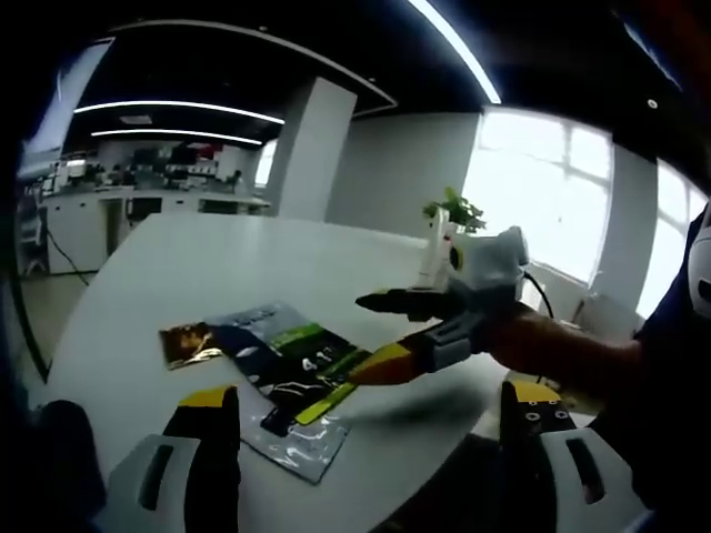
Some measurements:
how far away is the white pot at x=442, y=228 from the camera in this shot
19.6 inches
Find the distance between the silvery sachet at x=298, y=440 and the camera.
4.9 inches
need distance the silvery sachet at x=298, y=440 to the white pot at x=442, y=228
19.0 inches
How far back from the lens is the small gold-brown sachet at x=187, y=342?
6.6 inches
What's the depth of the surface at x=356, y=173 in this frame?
140.3 inches
